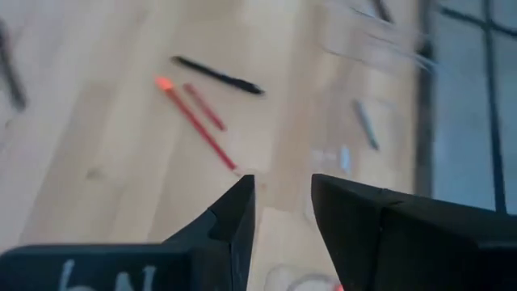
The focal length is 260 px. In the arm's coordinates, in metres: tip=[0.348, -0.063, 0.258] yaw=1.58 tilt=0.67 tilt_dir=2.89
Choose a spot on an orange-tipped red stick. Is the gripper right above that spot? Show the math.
Orange-tipped red stick: at (164, 83)
Spot straight below the gripper: (226, 211)
Gap right in the image ≈ -0.098 m
Gap up in the image ≈ 0.178 m
Image right, in the arm's axes = (cos(yaw), sin(yaw)) = (cos(1.58), sin(1.58)) = (-0.009, 1.000)
Image up, in the arm's axes = (-sin(yaw), cos(yaw)) = (-1.000, -0.009)
Move = gap right * image right + gap up * image up = -0.098 * (-0.009, 1.000) + 0.178 * (-1.000, -0.009) = (-0.177, -0.100) m
New position = tip + move = (0.348, -0.063) + (-0.177, -0.100) = (0.171, -0.163) m
Length of the move = sqrt((-0.177)^2 + (-0.100)^2) = 0.203 m
Lined up (within 0.02 m)? 0.203 >= 0.02, so no
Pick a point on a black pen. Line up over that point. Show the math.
Black pen: at (246, 86)
Spot straight below the gripper: (226, 211)
Gap right in the image ≈ 0.023 m
Gap up in the image ≈ 0.187 m
Image right, in the arm's axes = (cos(yaw), sin(yaw)) = (cos(1.58), sin(1.58)) = (-0.009, 1.000)
Image up, in the arm's axes = (-sin(yaw), cos(yaw)) = (-1.000, -0.009)
Move = gap right * image right + gap up * image up = 0.023 * (-0.009, 1.000) + 0.187 * (-1.000, -0.009) = (-0.187, 0.021) m
New position = tip + move = (0.348, -0.063) + (-0.187, 0.021) = (0.161, -0.042) m
Length of the move = sqrt((-0.187)^2 + 0.021^2) = 0.188 m
Already lined up (within 0.02 m)? 0.188 >= 0.02, so no
